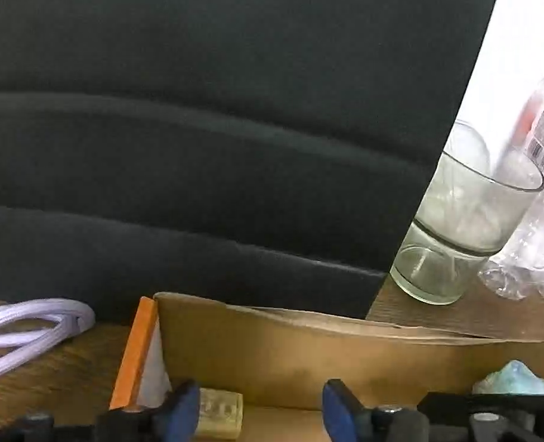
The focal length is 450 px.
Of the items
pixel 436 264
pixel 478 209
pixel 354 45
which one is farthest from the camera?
pixel 436 264

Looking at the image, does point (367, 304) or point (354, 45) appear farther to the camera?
point (367, 304)

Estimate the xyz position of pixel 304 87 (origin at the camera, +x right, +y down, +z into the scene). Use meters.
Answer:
(0.012, -0.050, 0.160)

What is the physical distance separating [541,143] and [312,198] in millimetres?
178

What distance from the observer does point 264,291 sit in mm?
220

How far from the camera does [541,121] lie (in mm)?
254

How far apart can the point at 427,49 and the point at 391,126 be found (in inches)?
1.33

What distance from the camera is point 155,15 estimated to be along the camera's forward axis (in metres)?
0.15

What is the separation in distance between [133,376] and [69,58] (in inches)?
4.86

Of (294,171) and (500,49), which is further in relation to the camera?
(500,49)

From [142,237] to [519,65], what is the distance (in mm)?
258

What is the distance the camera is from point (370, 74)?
0.15m

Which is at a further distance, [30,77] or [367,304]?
[367,304]

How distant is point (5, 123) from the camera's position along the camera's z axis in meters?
0.17

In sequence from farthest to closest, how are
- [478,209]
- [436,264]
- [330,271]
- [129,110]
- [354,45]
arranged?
[436,264] > [478,209] > [330,271] > [129,110] > [354,45]

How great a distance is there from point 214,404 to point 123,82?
0.478ft

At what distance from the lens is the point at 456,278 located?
0.27 m

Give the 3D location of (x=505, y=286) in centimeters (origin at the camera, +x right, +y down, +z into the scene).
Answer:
(18.5, 4.7, 31.5)

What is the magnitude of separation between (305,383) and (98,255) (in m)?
0.12

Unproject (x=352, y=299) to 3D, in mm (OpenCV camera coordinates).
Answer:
(41, 39, 219)

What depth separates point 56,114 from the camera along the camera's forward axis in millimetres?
171

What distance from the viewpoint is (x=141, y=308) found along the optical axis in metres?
0.16

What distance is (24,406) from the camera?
18.1cm
